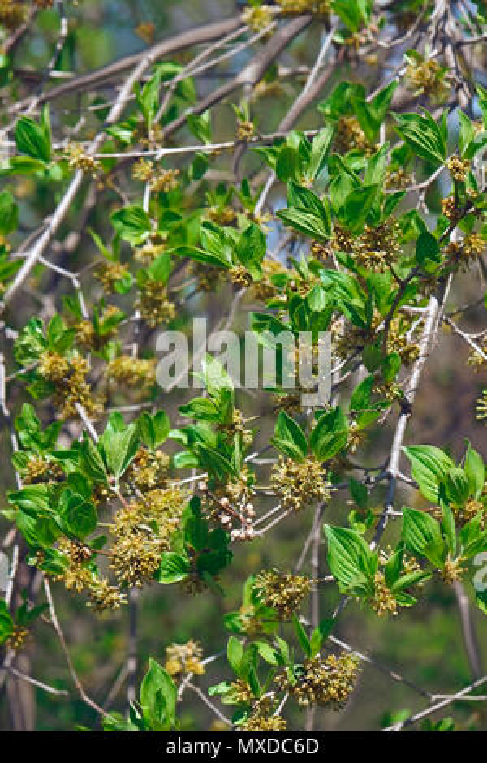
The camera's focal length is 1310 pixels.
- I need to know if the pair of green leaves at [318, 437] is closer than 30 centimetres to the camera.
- Nope
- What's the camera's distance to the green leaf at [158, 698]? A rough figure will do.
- I'd estimate 65 centimetres.
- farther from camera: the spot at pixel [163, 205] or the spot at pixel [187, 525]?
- I think the spot at pixel [163, 205].
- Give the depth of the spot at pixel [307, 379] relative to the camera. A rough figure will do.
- Maybe 63 centimetres.
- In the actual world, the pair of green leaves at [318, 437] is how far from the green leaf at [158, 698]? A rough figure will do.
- My estimate is 16 centimetres.
